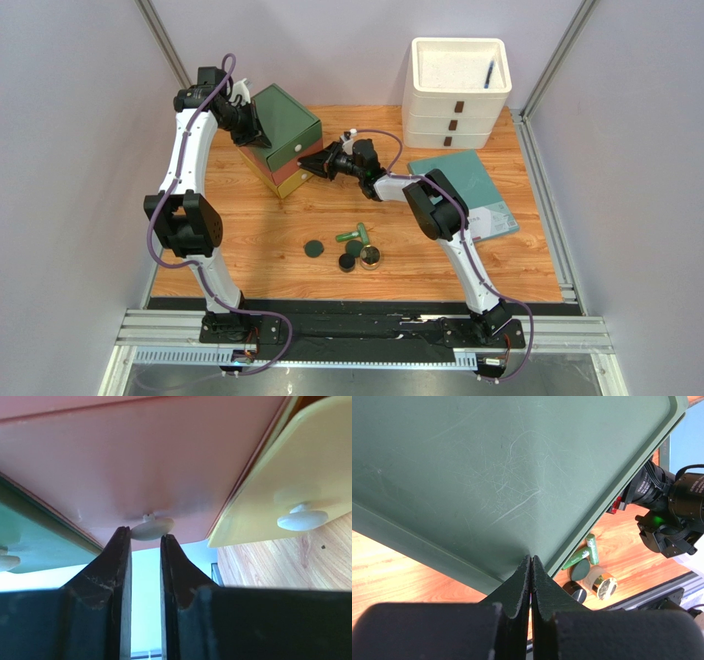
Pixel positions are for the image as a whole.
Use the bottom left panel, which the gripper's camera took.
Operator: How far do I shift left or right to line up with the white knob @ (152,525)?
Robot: 0.1 centimeters to the right
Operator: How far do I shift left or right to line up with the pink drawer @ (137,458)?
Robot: 0.3 centimeters to the left
